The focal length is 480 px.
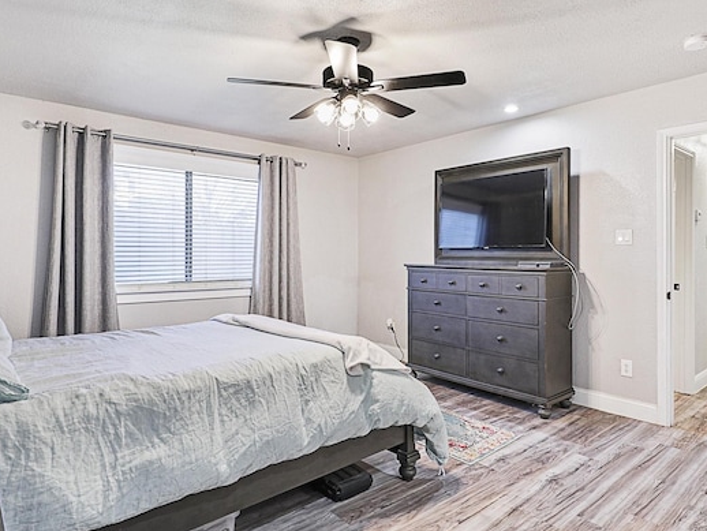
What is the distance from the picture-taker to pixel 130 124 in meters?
4.09

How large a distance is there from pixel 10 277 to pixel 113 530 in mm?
2638

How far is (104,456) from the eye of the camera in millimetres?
1689

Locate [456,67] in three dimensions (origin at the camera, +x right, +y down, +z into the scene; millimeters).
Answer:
(648, -1242, 2944)

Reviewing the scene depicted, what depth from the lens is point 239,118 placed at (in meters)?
4.07

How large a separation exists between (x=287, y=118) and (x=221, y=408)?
9.07 feet

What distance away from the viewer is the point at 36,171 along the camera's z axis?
3677 millimetres

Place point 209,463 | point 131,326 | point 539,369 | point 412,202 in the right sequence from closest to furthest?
point 209,463 → point 539,369 → point 131,326 → point 412,202

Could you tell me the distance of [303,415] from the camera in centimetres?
217

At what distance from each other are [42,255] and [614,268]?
4305mm

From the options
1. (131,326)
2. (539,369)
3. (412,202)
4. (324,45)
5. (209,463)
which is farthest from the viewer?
(412,202)

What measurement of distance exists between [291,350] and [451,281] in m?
2.08

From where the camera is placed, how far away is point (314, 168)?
530cm

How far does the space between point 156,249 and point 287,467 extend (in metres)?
2.79

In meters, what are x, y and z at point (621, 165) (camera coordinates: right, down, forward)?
(1.98, -0.73, 3.44)

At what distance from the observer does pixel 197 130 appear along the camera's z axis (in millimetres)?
4470

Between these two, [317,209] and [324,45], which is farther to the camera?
[317,209]

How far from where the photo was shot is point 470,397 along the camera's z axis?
3965 millimetres

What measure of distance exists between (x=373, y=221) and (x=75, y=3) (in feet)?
12.2

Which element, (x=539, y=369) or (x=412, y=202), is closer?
(x=539, y=369)

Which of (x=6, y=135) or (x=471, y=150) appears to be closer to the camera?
(x=6, y=135)

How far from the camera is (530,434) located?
317cm

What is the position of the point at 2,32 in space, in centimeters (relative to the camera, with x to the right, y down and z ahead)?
(-185, -123, 256)
